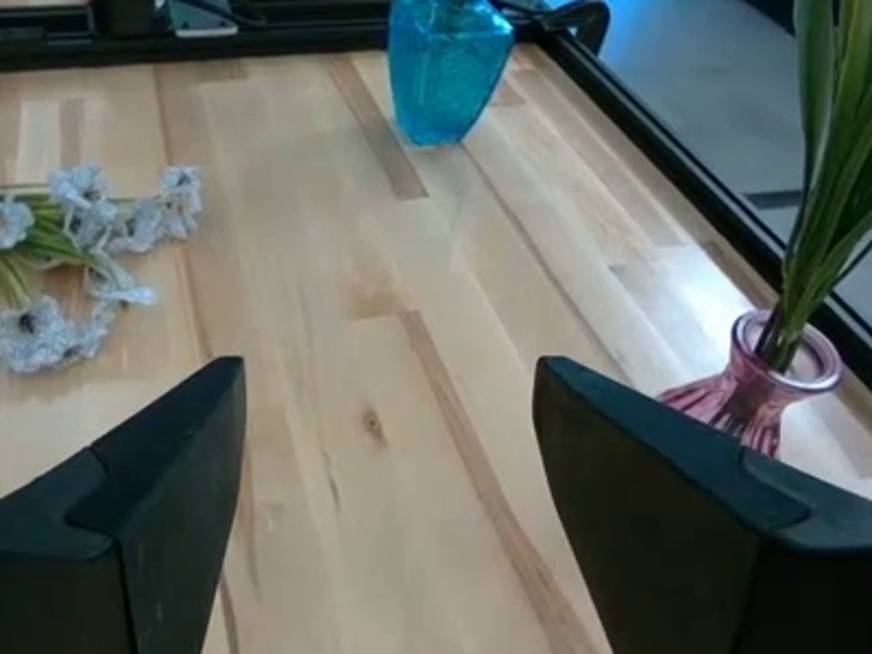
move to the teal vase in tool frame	5.9 cm to the right, 4.0 cm up, 39.3 cm forward
